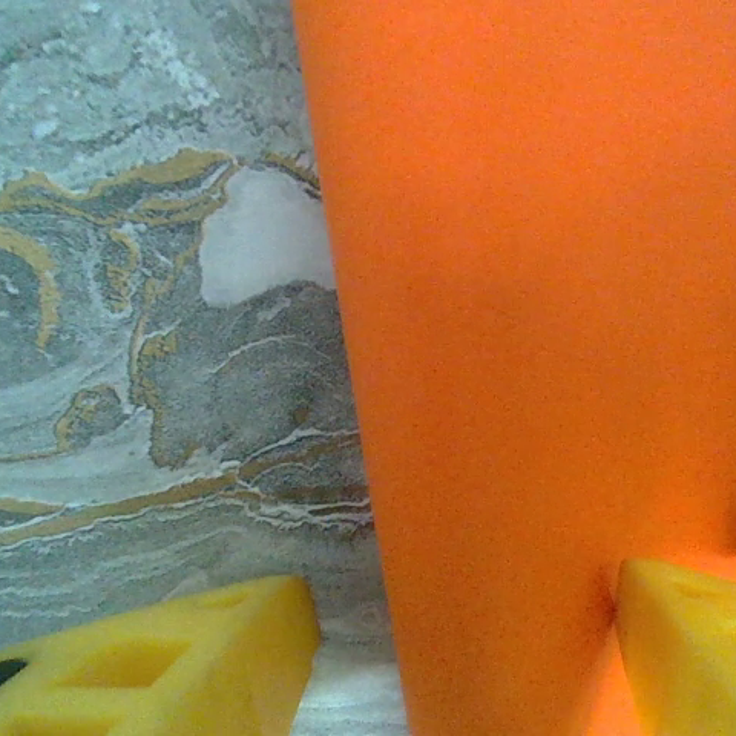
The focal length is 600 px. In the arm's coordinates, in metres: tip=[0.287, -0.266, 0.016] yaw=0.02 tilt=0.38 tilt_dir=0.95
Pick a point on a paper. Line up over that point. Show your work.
Paper: at (591, 307)
Where the gripper would land: (453, 595)
Offset right in the picture ≈ 0.021 m
Offset up in the picture ≈ 0.044 m
Picture right, in the arm's axes = (cos(yaw), sin(yaw)) = (cos(0.02), sin(0.02)) = (1.000, 0.020)
Picture up, in the arm's axes = (-sin(yaw), cos(yaw)) = (-0.020, 1.000)
Move = offset right · picture right + offset up · picture up = 0.021 · (1.000, 0.020) + 0.044 · (-0.020, 1.000) = (0.020, 0.044) m
New position = tip + move = (0.287, -0.266) + (0.020, 0.044) = (0.307, -0.222) m
Length of the move = √(0.020² + 0.044²) = 0.048 m
Lined up before moving (within 0.02 m)? 0.048 ≥ 0.02, so no
